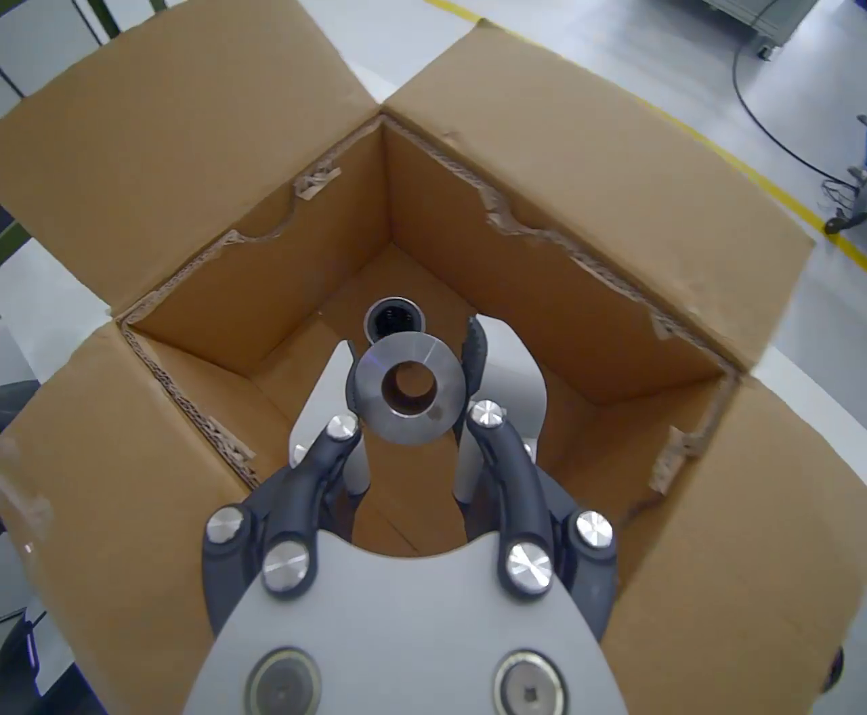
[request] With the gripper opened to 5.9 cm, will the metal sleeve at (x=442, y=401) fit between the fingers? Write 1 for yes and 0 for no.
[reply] 1
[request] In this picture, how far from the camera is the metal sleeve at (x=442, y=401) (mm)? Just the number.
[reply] 99
